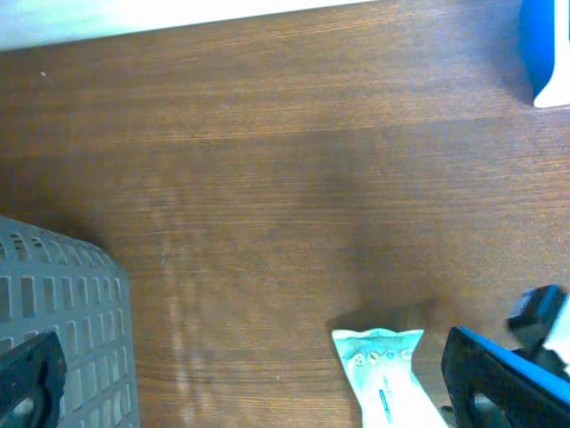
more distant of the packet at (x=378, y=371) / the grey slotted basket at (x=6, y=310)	the packet
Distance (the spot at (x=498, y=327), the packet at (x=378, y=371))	12.7cm
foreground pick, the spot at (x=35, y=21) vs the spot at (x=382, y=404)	the spot at (x=382, y=404)
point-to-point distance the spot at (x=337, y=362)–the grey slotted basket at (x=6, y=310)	29.9cm
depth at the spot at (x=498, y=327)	38.9cm
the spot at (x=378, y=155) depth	42.4cm
